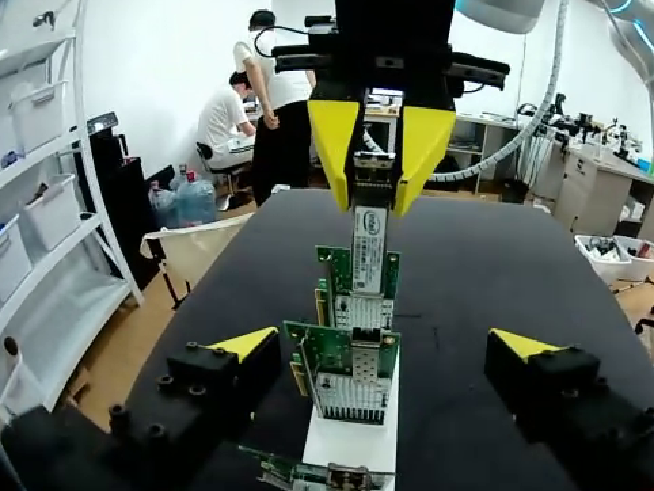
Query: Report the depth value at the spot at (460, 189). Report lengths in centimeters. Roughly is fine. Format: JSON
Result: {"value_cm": 252}
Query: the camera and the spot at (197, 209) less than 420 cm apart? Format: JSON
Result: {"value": true}
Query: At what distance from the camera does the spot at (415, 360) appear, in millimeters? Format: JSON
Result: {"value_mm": 290}
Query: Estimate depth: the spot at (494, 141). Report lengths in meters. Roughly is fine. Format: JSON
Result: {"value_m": 2.24}
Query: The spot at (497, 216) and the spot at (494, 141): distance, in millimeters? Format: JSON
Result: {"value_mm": 2274}
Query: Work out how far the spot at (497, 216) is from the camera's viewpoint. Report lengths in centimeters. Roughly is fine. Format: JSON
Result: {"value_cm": 54}
